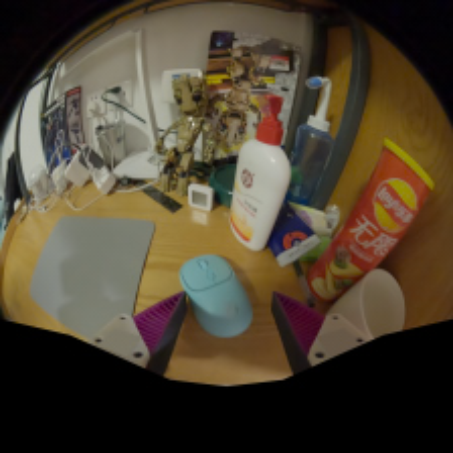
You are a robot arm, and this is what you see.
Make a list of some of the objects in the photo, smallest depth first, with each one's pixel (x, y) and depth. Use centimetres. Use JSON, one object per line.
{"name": "white pump bottle", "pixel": [261, 174], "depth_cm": 17.4}
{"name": "light blue computer mouse", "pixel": [219, 300], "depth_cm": 17.5}
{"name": "blue transparent bottle", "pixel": [314, 144], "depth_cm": 23.9}
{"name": "blue box", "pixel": [290, 239], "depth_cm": 24.5}
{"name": "gold robot figurine", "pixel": [191, 96], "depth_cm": 24.9}
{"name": "white power adapter", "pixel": [104, 180], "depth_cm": 29.7}
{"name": "dark green bowl", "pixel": [223, 178], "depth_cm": 33.1}
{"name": "gold robot figurine", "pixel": [231, 126], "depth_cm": 34.1}

